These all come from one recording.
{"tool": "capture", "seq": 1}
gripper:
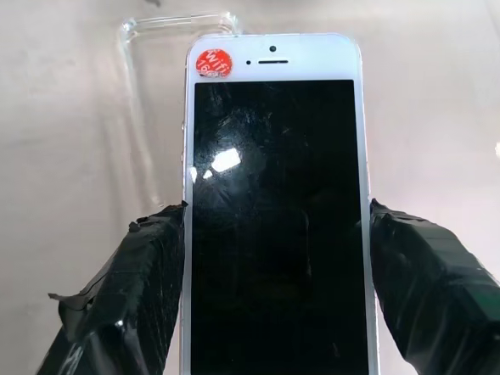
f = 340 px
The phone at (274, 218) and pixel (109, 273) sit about 4.8 centimetres from each other.
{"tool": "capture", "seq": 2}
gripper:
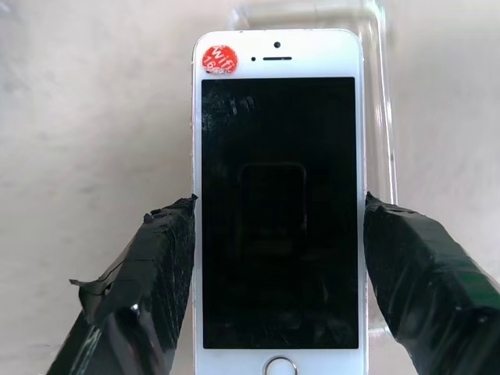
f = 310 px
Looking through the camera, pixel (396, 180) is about 11.4 centimetres away.
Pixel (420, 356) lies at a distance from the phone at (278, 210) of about 4.9 centimetres.
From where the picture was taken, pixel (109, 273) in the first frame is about 6.3 centimetres away.
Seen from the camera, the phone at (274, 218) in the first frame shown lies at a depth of 9.5 centimetres.
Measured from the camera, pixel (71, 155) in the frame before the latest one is 14.5 centimetres away.
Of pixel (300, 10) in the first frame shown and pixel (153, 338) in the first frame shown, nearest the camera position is pixel (153, 338) in the first frame shown.
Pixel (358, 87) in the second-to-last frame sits 10.3 centimetres from the camera.
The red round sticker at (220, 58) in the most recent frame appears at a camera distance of 9.6 centimetres.
